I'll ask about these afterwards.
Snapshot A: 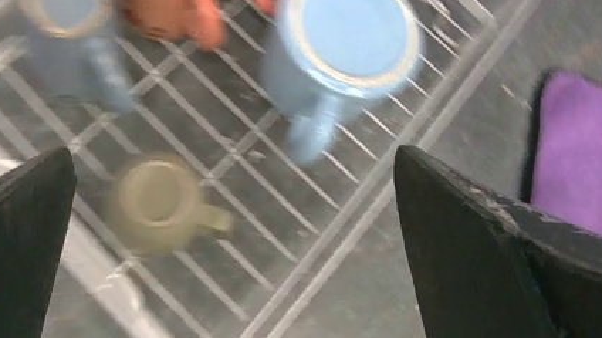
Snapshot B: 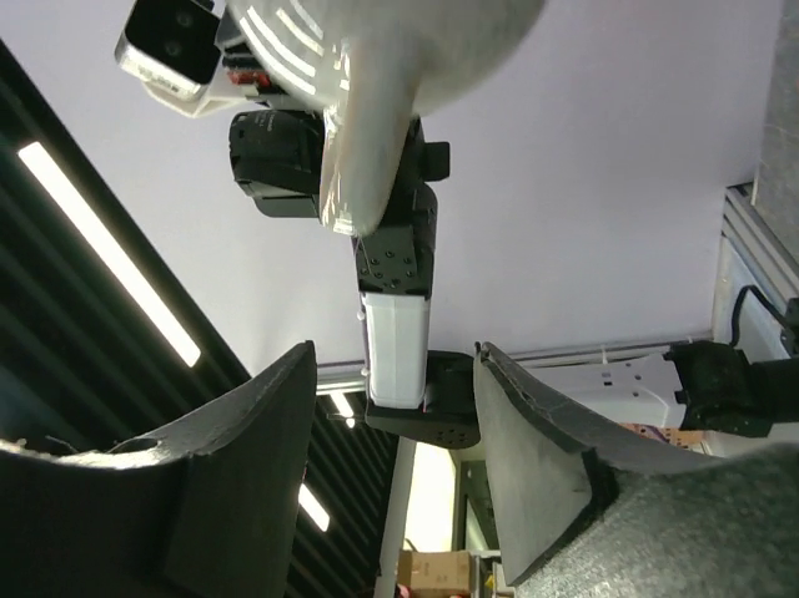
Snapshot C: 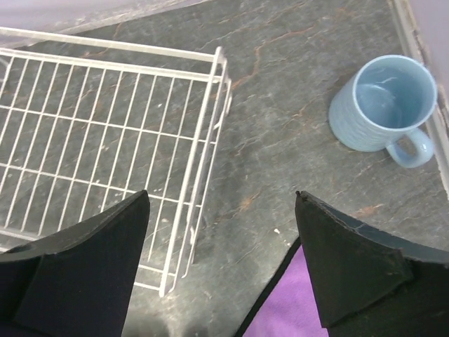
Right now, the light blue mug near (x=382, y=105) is 34.0 cm from the gripper tips.
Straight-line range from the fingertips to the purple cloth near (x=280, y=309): 27.8 cm.
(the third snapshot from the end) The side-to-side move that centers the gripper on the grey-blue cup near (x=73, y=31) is 9.4 cm to the left.
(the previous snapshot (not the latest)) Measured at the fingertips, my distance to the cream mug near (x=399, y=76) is 7.8 cm.
